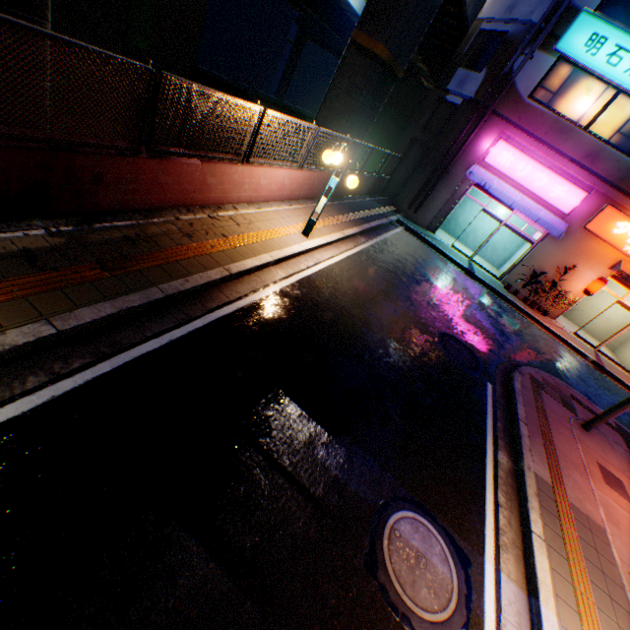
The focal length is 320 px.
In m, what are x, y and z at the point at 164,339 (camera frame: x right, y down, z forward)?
(-2.03, 0.33, 4.26)

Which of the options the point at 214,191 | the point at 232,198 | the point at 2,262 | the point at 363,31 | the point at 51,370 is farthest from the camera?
the point at 363,31

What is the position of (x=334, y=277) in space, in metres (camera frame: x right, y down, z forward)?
(0.50, -0.98, 8.12)

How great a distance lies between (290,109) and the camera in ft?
91.5

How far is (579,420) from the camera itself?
848 centimetres

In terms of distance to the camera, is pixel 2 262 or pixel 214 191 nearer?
pixel 2 262

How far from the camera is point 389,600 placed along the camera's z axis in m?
3.26

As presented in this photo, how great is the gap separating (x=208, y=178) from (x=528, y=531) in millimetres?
8275

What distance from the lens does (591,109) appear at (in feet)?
43.7

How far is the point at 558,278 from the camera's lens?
49.1 ft

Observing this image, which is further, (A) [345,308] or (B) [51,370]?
(A) [345,308]

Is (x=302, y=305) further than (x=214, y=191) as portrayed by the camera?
No

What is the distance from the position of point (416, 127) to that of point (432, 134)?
1.34 meters

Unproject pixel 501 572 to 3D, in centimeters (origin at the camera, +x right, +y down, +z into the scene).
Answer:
(245, 338, 414)

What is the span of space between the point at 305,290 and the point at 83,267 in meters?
3.98

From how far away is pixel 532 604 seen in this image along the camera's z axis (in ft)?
12.8

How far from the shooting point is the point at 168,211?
242 inches

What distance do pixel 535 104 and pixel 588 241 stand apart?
6.54m

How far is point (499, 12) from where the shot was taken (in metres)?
14.3

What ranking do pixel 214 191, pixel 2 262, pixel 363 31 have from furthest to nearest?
pixel 363 31, pixel 214 191, pixel 2 262

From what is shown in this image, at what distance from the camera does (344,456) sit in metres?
4.28

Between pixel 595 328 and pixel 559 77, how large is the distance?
13076mm

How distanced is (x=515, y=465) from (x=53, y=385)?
7.31m
